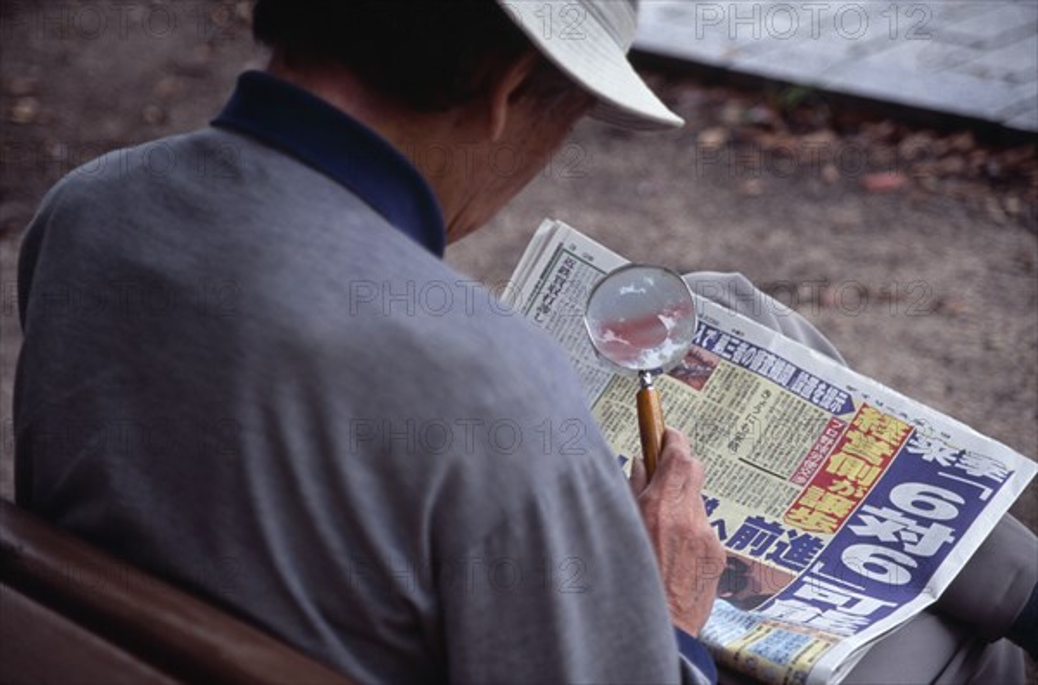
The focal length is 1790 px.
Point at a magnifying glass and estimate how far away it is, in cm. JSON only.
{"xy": [642, 336], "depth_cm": 133.3}
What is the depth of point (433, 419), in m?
0.980
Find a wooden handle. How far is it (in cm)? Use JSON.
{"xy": [651, 428], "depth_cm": 124.7}
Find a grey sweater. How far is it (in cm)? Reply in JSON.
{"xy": [322, 426], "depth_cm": 98.2}
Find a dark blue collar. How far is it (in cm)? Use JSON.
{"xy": [338, 153], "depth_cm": 103.3}
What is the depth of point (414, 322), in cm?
98.3
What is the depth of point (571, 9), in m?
1.109
